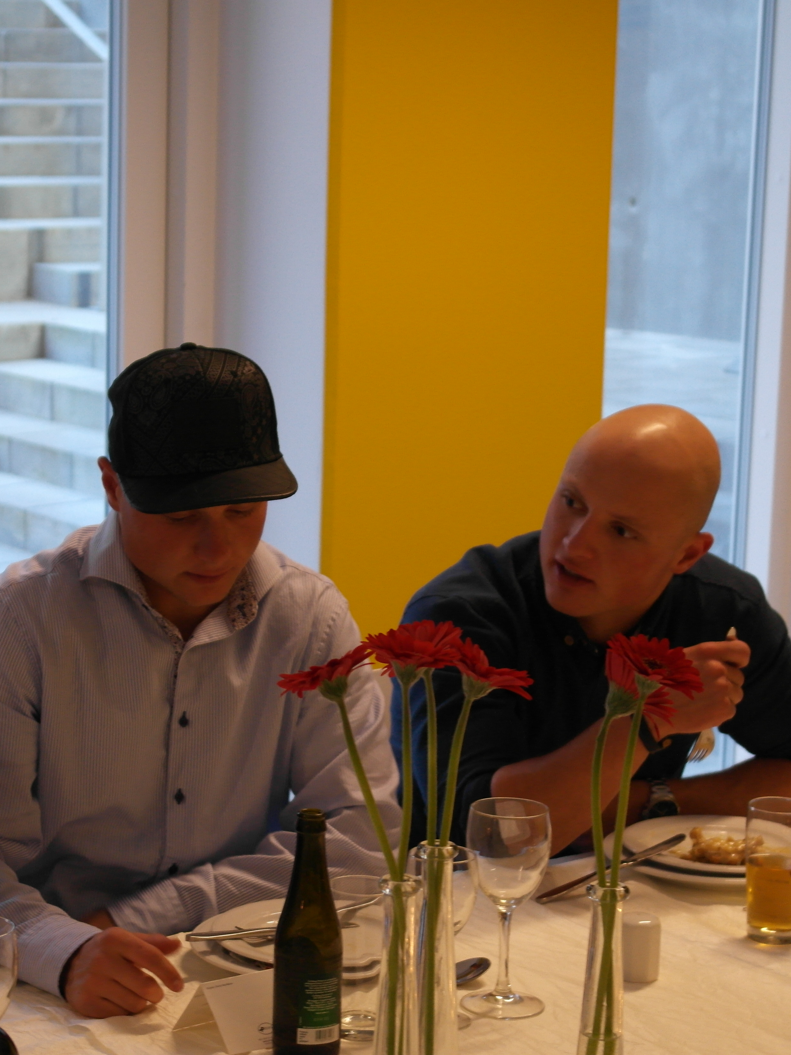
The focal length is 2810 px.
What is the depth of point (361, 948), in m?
2.579
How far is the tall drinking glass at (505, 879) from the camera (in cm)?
270.6
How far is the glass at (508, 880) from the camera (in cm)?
270.6
